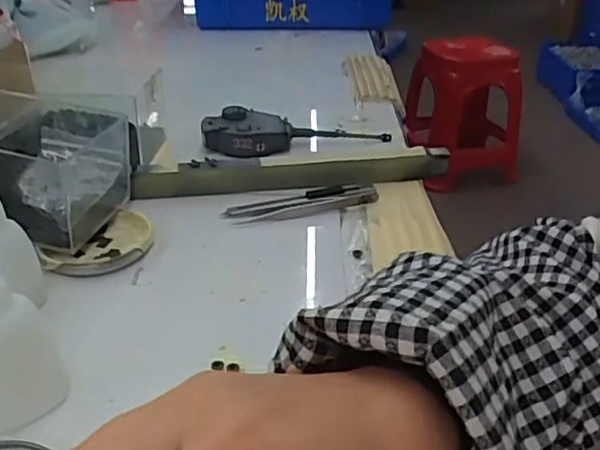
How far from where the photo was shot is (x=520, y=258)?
0.326 metres

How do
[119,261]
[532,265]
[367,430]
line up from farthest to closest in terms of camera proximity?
[119,261] → [532,265] → [367,430]

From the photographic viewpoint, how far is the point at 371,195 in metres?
0.510

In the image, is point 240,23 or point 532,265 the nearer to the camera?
point 532,265

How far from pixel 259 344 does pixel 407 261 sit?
169 millimetres

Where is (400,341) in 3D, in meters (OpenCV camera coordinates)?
(0.032, 0.037, 0.194)

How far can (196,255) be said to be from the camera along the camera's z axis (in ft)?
1.447

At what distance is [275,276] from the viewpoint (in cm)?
41.8

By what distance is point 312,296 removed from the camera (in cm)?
40.7

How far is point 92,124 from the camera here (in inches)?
18.37

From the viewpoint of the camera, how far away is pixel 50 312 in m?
0.404

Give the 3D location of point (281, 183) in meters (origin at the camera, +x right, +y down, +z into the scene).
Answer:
(-0.016, -0.036, 0.530)

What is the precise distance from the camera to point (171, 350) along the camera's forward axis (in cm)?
41.5

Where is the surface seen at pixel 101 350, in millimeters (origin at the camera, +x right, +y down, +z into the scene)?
(-135, 86, 412)

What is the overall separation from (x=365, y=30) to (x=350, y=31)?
3.2cm

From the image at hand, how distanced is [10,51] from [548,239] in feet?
1.811

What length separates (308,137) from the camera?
24.24 inches

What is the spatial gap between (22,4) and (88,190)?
0.535m

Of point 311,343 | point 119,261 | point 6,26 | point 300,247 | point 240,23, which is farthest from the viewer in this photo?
point 240,23

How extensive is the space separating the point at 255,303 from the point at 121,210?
15.3 centimetres

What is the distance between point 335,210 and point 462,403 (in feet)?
1.058

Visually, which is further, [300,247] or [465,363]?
[300,247]

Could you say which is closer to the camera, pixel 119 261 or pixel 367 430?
pixel 367 430
